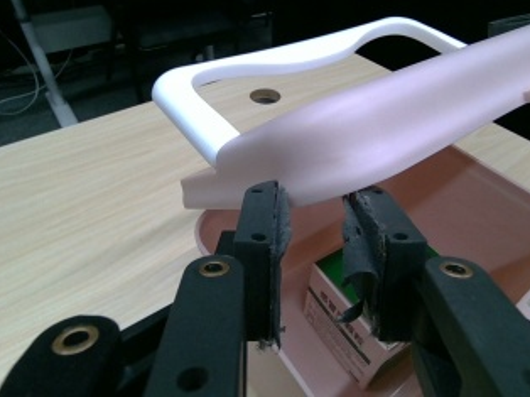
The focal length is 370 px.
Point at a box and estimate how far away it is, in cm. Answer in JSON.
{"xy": [363, 353], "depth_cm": 25.3}
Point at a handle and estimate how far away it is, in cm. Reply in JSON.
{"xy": [326, 51], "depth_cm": 25.2}
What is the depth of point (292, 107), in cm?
56.9
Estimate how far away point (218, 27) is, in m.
1.339
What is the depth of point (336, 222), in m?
0.345
